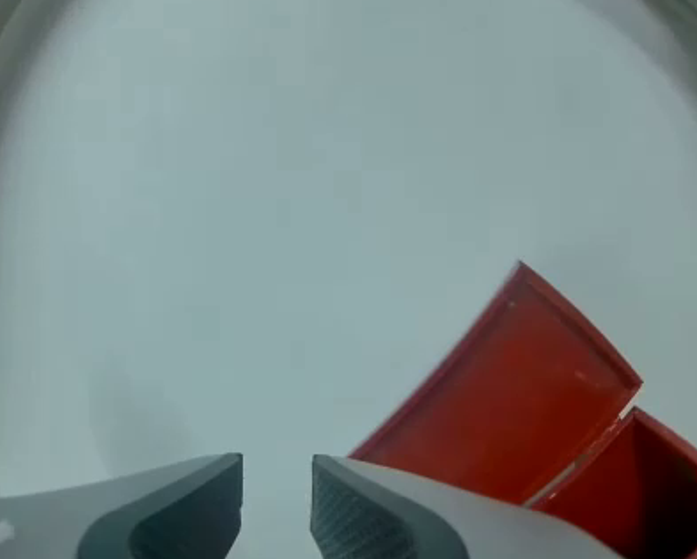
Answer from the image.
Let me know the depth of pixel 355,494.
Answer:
It's roughly 6.7 centimeters from the lens.
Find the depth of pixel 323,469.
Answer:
Roughly 8.3 centimeters from the viewpoint.
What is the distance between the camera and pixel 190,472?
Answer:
I'd estimate 6.4 centimeters.
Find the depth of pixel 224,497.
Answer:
Depth: 7.2 centimeters.
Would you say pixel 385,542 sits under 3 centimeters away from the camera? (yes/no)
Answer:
No.
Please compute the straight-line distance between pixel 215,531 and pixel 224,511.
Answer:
It's about 0.9 centimeters.
